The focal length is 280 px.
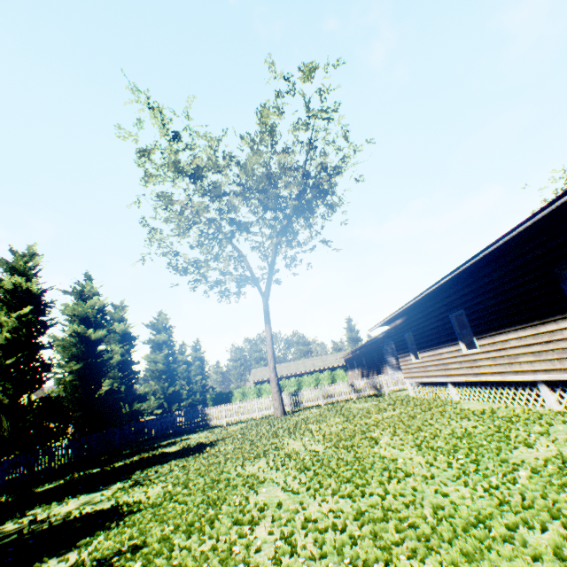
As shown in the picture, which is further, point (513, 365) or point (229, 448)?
point (229, 448)

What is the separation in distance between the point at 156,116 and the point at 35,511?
1720 centimetres

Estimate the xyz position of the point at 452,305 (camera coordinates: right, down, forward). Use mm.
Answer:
(6781, 872, 11391)

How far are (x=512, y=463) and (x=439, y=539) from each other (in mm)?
2706

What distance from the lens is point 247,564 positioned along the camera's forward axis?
353 centimetres

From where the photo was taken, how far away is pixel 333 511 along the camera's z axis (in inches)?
177

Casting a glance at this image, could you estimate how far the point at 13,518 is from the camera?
23.1ft

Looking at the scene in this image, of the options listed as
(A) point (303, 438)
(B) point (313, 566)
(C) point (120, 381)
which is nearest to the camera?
(B) point (313, 566)

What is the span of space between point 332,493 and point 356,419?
7777 millimetres

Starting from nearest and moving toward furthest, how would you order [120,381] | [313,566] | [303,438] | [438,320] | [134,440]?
[313,566] → [303,438] → [438,320] → [134,440] → [120,381]

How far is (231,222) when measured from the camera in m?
22.2

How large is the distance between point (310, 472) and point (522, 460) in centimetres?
403

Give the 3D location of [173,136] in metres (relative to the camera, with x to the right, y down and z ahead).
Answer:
(-6.44, -8.56, 16.55)

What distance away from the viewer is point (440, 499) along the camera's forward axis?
432 centimetres

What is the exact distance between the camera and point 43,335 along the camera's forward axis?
16.6 metres

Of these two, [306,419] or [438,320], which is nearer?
[438,320]

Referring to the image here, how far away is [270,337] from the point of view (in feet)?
69.6

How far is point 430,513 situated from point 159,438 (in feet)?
67.9

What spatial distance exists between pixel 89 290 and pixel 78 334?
374cm

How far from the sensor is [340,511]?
4.44 metres

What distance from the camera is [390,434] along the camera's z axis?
8.77 meters

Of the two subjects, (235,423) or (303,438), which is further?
(235,423)

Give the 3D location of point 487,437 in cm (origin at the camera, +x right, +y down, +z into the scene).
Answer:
(470, 354, 653)
